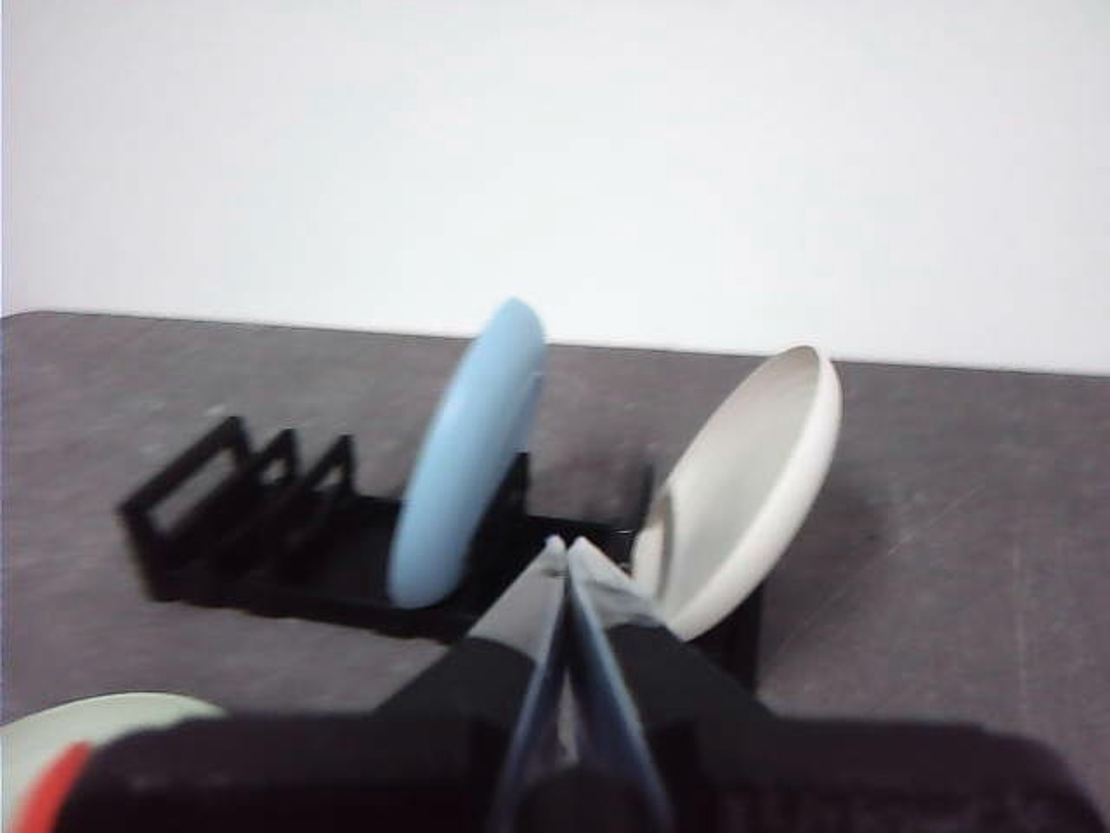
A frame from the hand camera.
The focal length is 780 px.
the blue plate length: 18 centimetres
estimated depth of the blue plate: 38 centimetres
